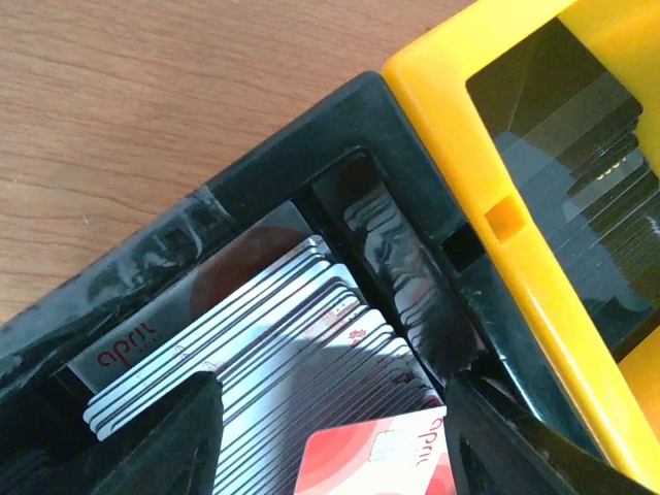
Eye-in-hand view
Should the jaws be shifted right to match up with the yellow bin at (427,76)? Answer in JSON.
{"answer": true}

